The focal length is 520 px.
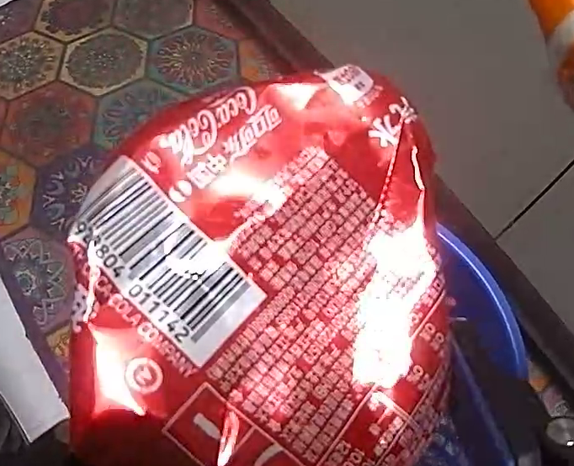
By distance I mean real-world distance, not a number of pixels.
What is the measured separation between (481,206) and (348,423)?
463 millimetres

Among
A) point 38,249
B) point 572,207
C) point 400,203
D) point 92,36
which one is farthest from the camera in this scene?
point 92,36

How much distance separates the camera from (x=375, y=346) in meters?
0.081

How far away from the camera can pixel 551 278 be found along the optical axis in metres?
0.460

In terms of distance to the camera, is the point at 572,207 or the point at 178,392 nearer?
the point at 178,392

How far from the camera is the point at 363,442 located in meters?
0.076

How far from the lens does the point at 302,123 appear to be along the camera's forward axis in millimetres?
88

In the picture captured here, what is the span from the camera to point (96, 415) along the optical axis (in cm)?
6.8

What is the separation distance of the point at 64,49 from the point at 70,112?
12.5 cm

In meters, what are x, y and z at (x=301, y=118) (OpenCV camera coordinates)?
(0.003, -0.020, 0.089)

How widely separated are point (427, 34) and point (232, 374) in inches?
17.27

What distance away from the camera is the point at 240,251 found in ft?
0.258

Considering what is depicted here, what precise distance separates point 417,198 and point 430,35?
0.398 m

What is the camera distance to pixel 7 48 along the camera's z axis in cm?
66.2

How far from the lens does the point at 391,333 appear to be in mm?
83

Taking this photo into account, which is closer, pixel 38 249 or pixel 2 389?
pixel 2 389

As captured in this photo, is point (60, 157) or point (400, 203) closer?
point (400, 203)

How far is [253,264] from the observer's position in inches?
3.09

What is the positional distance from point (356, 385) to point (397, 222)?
0.029m

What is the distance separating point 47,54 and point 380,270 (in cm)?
74.2

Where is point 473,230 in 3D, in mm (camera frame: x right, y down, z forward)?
(199, -1, 524)

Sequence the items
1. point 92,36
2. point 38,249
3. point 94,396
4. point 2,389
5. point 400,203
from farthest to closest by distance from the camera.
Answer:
point 92,36 → point 38,249 → point 2,389 → point 400,203 → point 94,396

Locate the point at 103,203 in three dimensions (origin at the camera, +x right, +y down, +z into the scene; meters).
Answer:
(-0.029, -0.004, 0.078)
